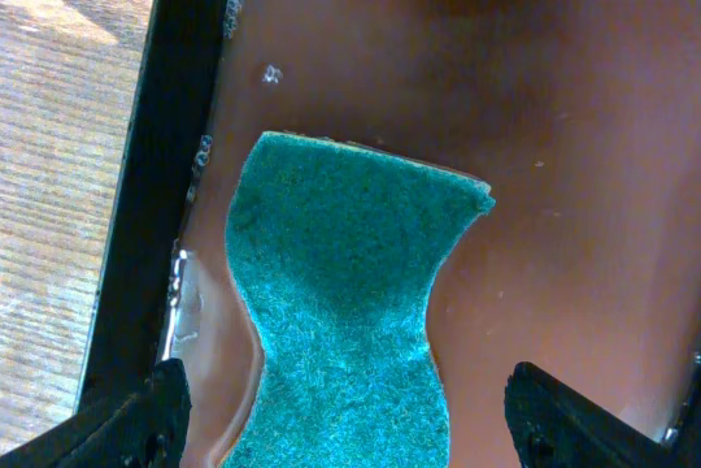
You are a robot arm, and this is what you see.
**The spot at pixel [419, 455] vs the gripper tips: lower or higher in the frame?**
Lower.

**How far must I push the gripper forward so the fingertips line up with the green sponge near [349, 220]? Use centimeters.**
About 3.7 cm.

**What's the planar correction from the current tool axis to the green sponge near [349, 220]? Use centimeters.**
0.1 cm right; 2.4 cm up.

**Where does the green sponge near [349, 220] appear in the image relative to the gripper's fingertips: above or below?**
Above.

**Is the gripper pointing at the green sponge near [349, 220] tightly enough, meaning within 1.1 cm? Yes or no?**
no

